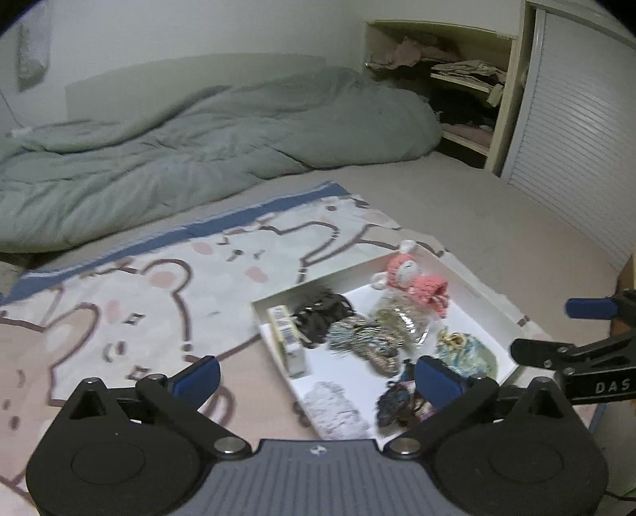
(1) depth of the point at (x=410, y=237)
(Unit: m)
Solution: 0.565 m.
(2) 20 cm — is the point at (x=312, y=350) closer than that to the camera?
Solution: No.
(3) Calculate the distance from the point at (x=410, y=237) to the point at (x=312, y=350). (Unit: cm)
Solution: 32.0 cm.
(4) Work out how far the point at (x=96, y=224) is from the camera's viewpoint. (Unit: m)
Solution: 0.540 m.
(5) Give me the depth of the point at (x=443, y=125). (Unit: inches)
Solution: 43.4 in.
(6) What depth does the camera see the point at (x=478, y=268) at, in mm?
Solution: 564 mm.
